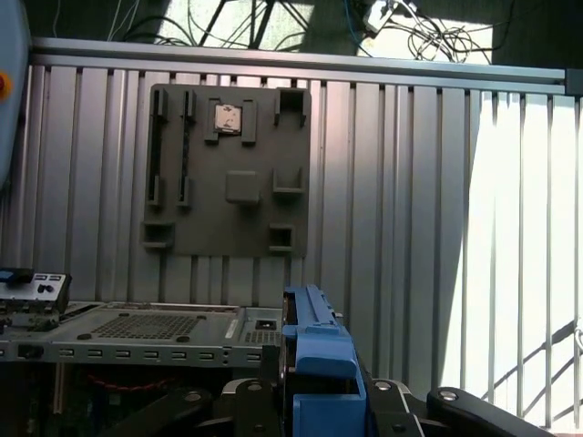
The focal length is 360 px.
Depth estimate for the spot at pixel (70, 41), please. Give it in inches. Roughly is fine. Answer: About 18 in.
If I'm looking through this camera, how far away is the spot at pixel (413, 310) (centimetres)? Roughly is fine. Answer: Roughly 48 cm from the viewpoint.
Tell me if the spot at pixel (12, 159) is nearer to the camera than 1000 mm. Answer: Yes.
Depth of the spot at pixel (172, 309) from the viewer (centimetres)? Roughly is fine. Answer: 43 cm from the camera.
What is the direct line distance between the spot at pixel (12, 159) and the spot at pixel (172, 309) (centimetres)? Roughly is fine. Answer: About 28 cm, straight-line.
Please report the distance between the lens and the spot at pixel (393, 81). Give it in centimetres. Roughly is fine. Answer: Looks like 49 cm.
